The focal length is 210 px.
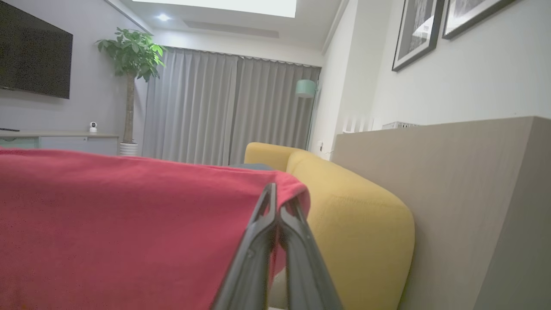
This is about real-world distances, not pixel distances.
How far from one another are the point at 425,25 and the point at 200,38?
3.637 metres

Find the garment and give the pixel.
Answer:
(120, 220)

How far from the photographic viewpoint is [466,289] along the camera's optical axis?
1.321 feet

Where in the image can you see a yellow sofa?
(353, 224)

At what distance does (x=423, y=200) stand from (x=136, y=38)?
383.0 cm

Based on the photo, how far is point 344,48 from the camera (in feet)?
6.464

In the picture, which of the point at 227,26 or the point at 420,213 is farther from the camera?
the point at 227,26

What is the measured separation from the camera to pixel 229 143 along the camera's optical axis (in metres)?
3.892

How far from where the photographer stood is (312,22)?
2.833 metres

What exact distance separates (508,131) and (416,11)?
1.311m

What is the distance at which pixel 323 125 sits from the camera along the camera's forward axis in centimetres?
252.8

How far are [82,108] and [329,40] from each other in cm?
345.9

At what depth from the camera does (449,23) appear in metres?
0.925

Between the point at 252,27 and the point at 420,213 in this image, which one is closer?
the point at 420,213

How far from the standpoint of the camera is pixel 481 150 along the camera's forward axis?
0.428m

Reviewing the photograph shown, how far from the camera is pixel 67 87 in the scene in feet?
7.585

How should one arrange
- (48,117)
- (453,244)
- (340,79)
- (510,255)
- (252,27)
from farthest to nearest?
(252,27) > (48,117) > (340,79) > (453,244) > (510,255)

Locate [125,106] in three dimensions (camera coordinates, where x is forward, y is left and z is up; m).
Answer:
(3.267, 2.356, 1.024)

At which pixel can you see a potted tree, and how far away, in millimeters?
[129, 56], 2847 millimeters

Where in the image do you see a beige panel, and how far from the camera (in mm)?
(452, 194), 486 mm

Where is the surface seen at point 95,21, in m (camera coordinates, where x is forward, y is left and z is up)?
(2.534, 2.269, 1.900)
